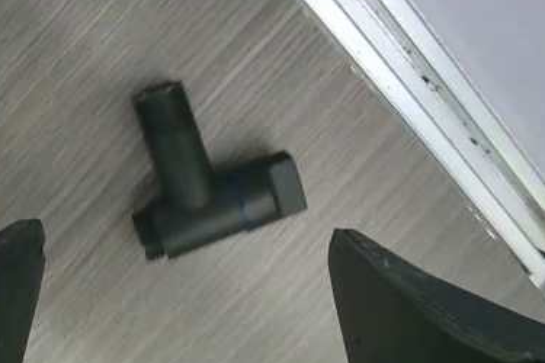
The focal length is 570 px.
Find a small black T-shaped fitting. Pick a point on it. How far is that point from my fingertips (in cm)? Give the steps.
Where the fingertips would meet: pixel (183, 240), depth ≈ 14.9 cm
Small black T-shaped fitting: pixel (207, 205), depth ≈ 21.1 cm
Ahead = object depth − fingertip depth = 21.1 − 14.9 = 6.2 cm
Right of the fingertips ≈ 0.8 cm
Down from the fingertips ≈ -0.6 cm
Total distance = √(ahead² + right² + down²) = √(6.2² + 0.8² + (-0.6)²) = 6.3 cm
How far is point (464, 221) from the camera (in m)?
0.269
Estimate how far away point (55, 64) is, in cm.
21.1
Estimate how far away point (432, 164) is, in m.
0.258
